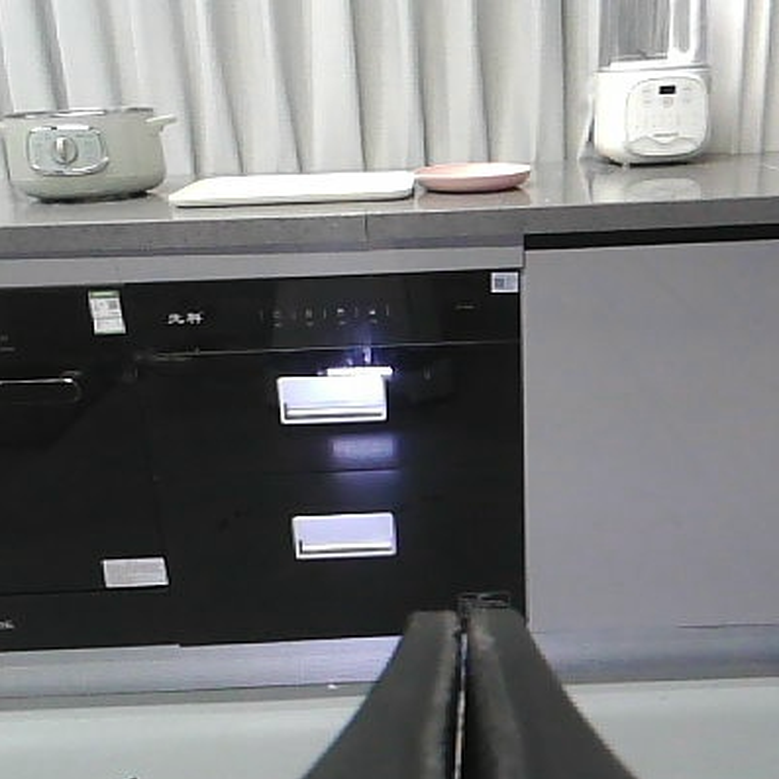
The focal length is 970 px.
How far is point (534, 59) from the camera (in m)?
1.899
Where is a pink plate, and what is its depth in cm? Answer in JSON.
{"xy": [448, 177], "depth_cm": 159.4}
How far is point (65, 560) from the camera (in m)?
1.593
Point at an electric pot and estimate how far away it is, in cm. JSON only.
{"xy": [77, 152], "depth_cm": 153.2}
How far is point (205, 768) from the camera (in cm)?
153.2
